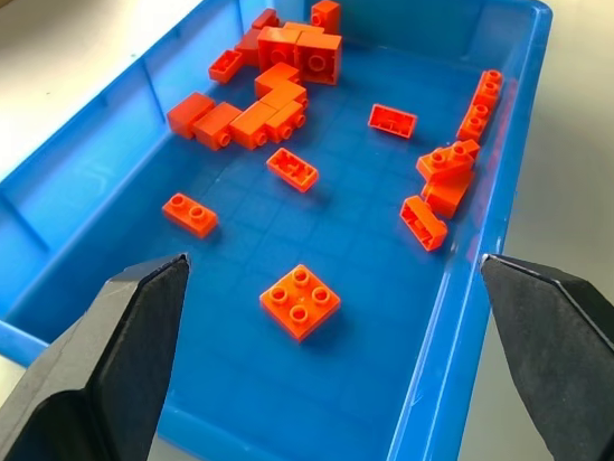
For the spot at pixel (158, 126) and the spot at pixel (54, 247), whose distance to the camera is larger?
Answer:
the spot at pixel (158, 126)
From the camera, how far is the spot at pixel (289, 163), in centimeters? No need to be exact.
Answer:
28 cm
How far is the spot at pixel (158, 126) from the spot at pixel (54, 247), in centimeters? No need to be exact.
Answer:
10 cm
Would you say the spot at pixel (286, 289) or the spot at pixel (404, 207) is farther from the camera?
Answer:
the spot at pixel (404, 207)
